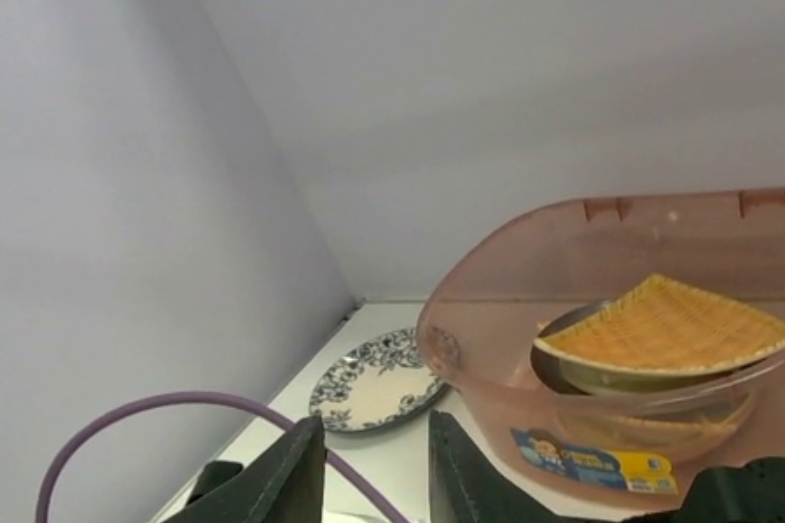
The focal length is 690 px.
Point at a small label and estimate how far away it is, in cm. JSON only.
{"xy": [604, 467], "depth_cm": 57.3}
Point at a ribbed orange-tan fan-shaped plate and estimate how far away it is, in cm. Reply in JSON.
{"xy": [670, 327], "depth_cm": 67.8}
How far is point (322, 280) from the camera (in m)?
1.203
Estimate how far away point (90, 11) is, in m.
0.877
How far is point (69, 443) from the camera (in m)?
0.829
